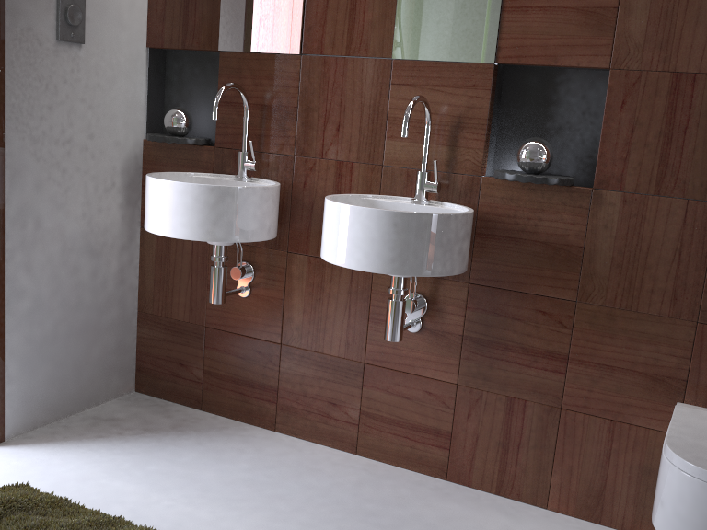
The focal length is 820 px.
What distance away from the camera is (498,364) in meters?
2.43

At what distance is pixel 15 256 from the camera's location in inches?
97.7

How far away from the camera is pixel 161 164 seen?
2.90 metres

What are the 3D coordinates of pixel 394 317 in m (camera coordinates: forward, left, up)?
(2.36, -0.12, -0.15)

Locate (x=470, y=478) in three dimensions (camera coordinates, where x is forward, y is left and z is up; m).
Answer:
(2.51, -0.36, -0.66)

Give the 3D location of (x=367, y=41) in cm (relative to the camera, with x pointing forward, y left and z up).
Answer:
(249, -4, 68)

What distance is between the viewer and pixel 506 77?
243 cm

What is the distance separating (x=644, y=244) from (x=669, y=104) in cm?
37

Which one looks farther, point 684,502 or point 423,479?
point 423,479

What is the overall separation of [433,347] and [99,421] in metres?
1.18

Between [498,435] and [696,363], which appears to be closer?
[696,363]

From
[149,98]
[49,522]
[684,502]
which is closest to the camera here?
[49,522]

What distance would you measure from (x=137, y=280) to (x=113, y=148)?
1.65ft

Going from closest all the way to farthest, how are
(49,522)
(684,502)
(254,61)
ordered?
1. (49,522)
2. (684,502)
3. (254,61)

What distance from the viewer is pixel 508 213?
2360 millimetres

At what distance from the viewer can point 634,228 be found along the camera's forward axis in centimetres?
221

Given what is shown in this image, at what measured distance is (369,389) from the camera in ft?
8.64

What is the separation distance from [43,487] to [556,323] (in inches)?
60.1

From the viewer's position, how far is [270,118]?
8.77 ft

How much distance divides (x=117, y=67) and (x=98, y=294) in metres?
0.78

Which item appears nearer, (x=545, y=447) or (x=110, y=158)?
(x=545, y=447)

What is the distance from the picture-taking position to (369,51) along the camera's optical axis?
249cm

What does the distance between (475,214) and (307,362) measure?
765 millimetres
